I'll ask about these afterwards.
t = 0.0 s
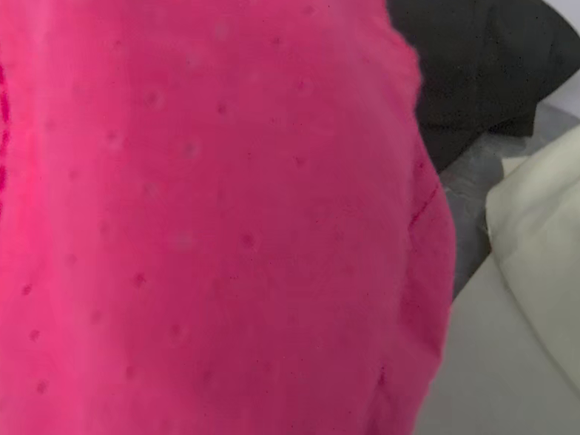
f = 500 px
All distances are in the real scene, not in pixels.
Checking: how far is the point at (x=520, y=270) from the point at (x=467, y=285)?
About 2.9 cm
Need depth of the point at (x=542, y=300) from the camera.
About 28.1 cm
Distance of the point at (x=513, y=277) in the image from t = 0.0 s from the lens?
About 29.8 cm
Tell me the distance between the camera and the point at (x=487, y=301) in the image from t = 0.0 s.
About 30.1 cm
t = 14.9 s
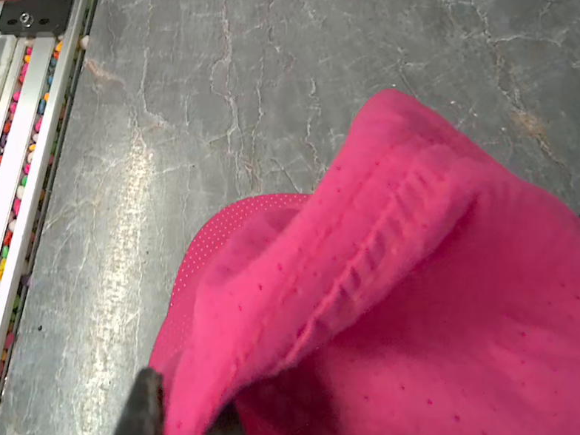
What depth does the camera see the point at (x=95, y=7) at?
About 43.2 cm
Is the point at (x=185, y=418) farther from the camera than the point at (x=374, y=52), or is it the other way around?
The point at (x=374, y=52)
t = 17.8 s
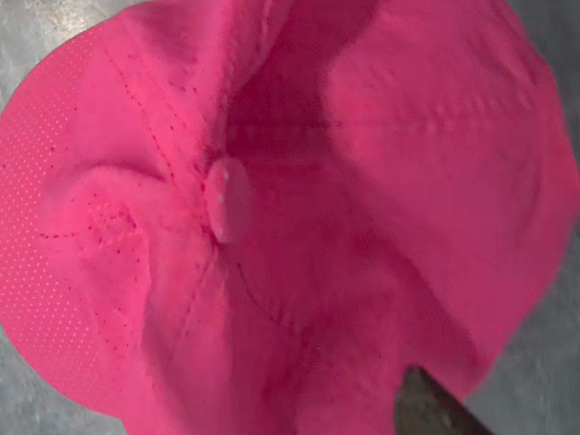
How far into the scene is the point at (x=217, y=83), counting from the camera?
About 10.7 cm
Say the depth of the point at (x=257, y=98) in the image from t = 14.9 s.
About 38.6 cm
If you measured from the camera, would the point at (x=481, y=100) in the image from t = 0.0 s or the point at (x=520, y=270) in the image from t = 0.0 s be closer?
The point at (x=520, y=270) in the image from t = 0.0 s
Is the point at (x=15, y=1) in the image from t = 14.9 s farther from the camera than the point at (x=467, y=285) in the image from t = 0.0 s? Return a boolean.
True
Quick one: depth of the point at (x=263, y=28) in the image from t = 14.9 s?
About 40.0 cm
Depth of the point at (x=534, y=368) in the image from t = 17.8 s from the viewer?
About 26.1 cm
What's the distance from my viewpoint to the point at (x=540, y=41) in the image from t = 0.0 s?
About 34.5 cm
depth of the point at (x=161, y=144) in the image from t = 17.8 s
About 10.8 cm
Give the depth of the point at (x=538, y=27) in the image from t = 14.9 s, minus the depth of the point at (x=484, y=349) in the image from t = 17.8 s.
21.6 cm
